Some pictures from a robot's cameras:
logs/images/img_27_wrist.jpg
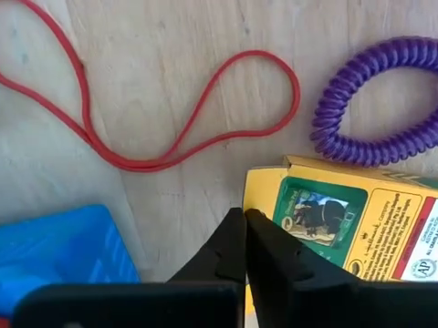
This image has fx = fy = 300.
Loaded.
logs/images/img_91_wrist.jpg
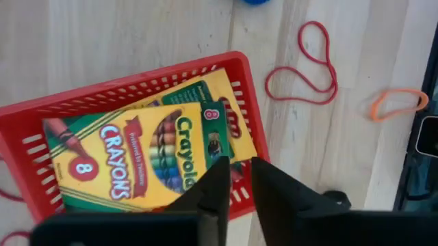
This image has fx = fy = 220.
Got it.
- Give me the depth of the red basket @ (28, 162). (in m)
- 0.13 m or so.
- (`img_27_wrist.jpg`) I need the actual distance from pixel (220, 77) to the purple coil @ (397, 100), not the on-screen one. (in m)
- Best guess: 0.07 m.
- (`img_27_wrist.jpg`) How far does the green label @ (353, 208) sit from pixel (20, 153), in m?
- Best guess: 0.13 m.
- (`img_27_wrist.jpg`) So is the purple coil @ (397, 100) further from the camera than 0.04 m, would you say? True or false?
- true
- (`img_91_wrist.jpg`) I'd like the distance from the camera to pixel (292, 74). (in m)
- It's 0.21 m away.
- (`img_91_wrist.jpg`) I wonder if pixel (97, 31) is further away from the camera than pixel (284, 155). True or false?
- false
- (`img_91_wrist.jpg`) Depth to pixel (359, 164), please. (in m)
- Somewhere near 0.25 m.
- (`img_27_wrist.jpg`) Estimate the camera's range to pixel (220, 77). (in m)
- About 0.11 m from the camera.
